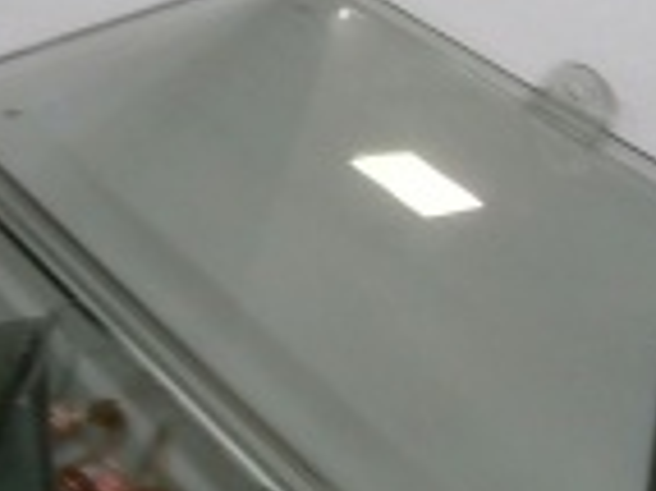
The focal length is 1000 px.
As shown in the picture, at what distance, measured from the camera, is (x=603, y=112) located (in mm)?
250

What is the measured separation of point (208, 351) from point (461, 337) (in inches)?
2.18

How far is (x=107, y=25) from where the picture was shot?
0.288 m

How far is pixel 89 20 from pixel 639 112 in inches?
6.08

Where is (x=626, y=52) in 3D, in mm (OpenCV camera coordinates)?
(75, -48, 261)

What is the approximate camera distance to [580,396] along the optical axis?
0.676ft

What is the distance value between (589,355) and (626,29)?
98 mm

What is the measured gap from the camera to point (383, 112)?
0.258 m

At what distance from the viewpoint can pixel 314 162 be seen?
9.84 inches

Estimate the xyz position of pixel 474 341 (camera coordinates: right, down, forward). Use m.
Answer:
(0.031, 0.021, 0.216)

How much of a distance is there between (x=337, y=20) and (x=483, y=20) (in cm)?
3.9

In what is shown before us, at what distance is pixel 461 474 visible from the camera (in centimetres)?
19.8

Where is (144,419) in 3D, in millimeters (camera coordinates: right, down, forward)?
(-38, 36, 203)

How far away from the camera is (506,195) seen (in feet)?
0.782

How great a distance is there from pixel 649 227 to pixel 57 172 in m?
0.145

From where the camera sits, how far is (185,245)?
239mm

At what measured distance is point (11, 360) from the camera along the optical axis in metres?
0.086
